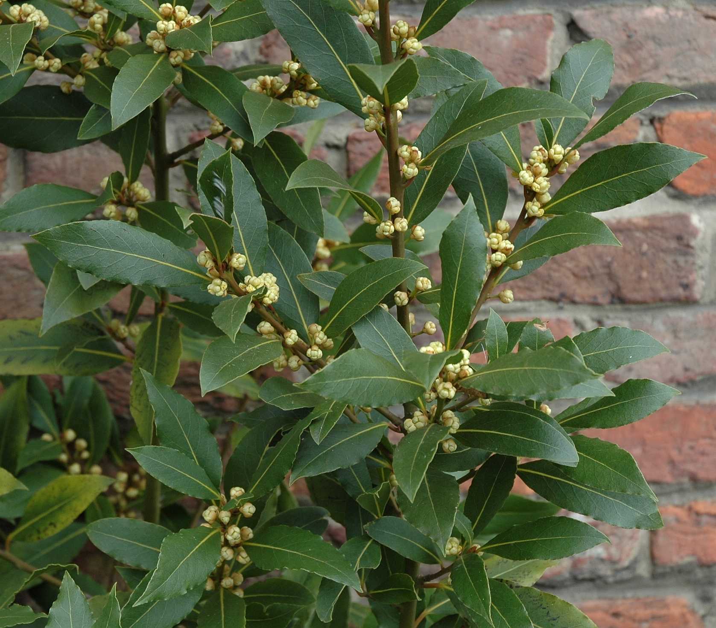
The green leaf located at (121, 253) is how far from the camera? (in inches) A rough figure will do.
24
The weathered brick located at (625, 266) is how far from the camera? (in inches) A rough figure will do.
38
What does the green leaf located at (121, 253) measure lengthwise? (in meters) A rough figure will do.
0.09
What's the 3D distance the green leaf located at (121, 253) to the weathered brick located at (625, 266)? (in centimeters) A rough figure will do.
50
